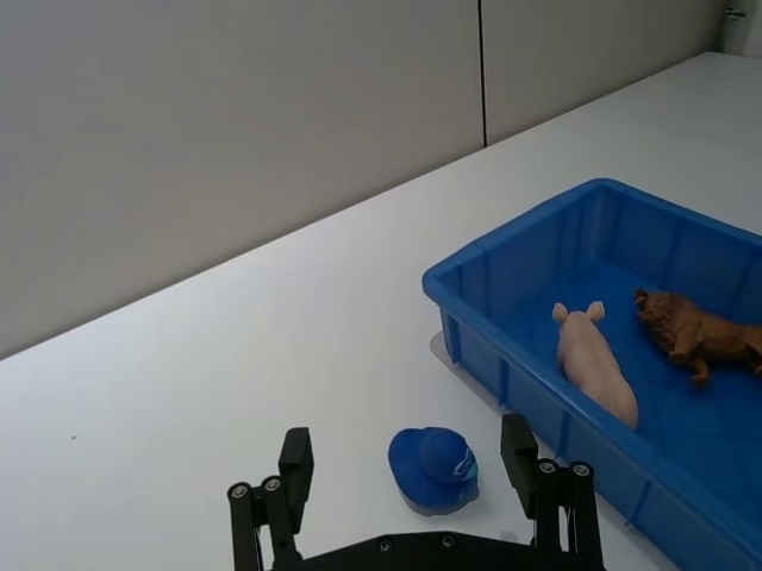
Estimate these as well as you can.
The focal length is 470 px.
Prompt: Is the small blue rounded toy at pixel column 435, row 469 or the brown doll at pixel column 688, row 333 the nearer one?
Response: The small blue rounded toy is closest.

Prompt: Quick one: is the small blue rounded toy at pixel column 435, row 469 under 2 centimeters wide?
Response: nope

